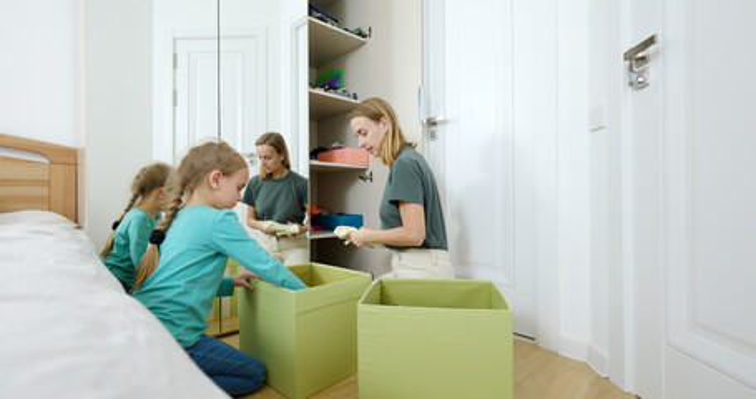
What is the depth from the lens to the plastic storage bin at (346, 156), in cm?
202.5
